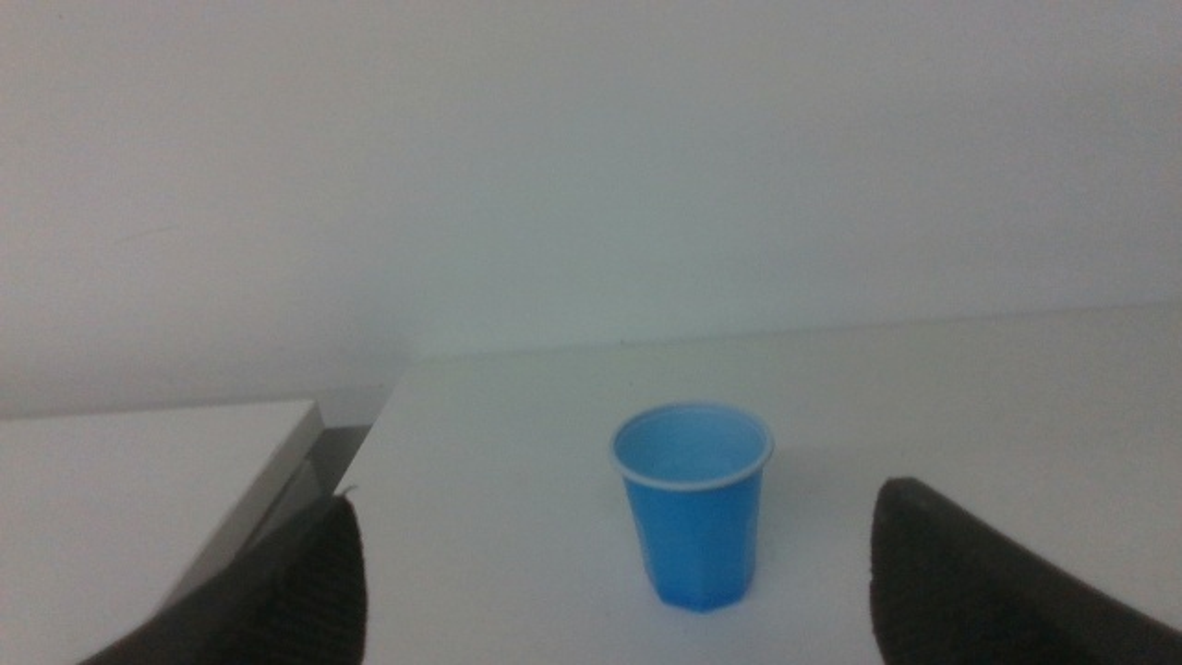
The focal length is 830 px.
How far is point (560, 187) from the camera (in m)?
0.600
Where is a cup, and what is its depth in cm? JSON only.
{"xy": [693, 505], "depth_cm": 33.9}
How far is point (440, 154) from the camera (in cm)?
59.5
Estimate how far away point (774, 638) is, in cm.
35.5
